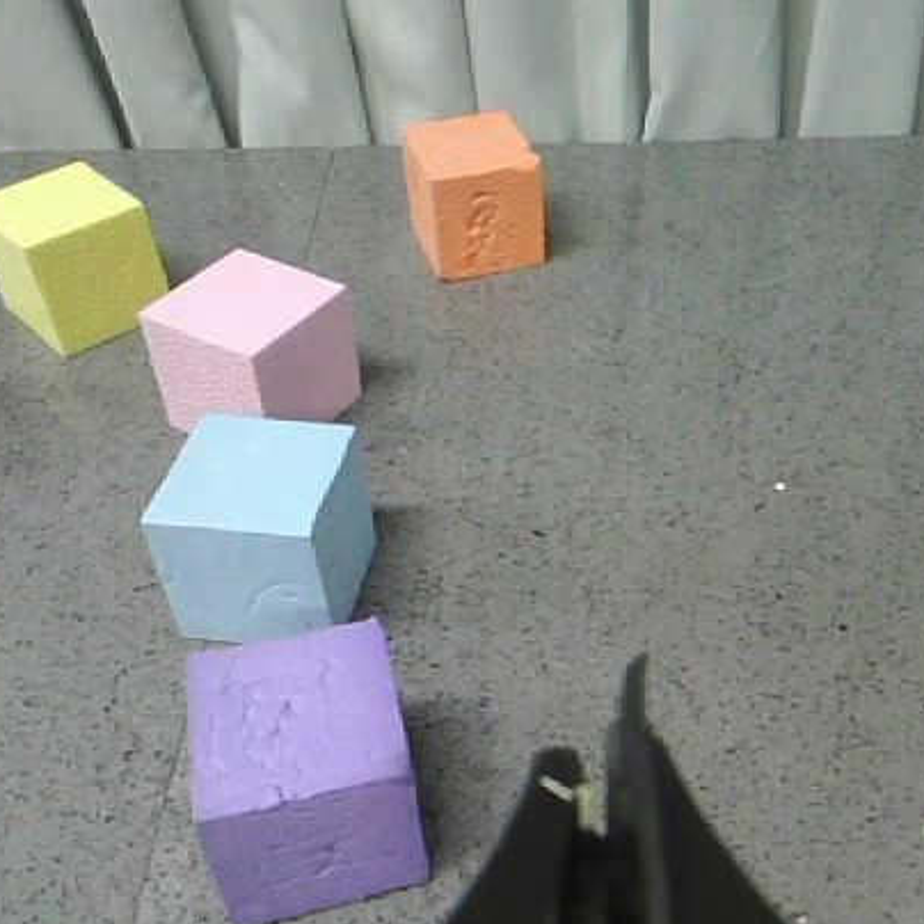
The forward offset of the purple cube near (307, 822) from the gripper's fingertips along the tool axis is sixteen centimetres.
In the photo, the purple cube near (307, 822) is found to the left of the gripper.
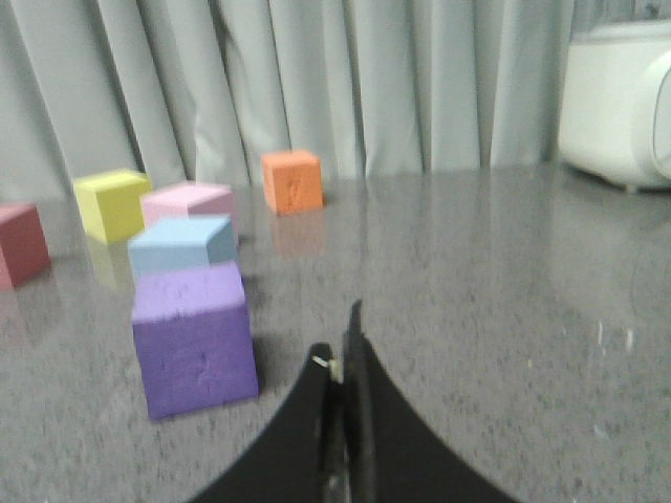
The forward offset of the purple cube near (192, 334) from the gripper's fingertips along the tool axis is fourteen centimetres.
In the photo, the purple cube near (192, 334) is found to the left of the gripper.
